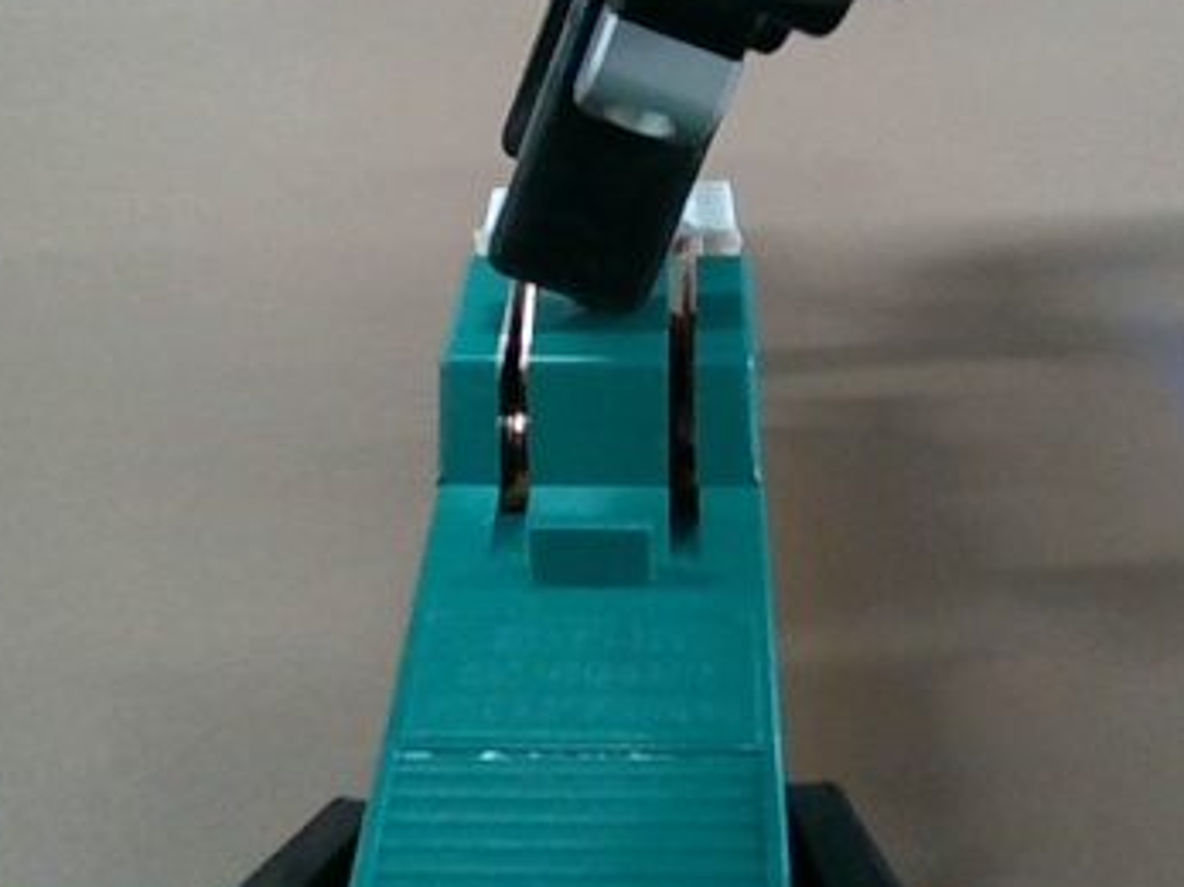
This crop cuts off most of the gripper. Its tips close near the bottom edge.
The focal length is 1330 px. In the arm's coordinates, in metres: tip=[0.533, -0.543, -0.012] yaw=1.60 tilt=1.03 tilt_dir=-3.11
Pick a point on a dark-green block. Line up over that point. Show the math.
Dark-green block: at (578, 711)
Spot straight below the gripper: (586, 849)
Offset right in the picture ≈ 0.001 m
Offset up in the picture ≈ -0.005 m (as if seen from straight overhead; perspective puts the point's pixel above the landing spot)
Picture right, in the arm's axes = (cos(yaw), sin(yaw)) = (cos(1.60), sin(1.60)) = (-0.029, 1.000)
Picture up, in the arm's axes = (-sin(yaw), cos(yaw)) = (-1.000, -0.029)
Move = offset right × picture right + offset up × picture up = 0.001 × (-0.029, 1.000) + (-0.005) × (-1.000, -0.029) = (0.005, 0.001) m
Goal = tip + move = (0.533, -0.543) + (0.005, 0.001) = (0.538, -0.542) m
Distance to move = √(0.005² + 0.001²) = 0.005 m
Lined up before moving (within 0.02 m)? 0.005 < 0.02, so yes
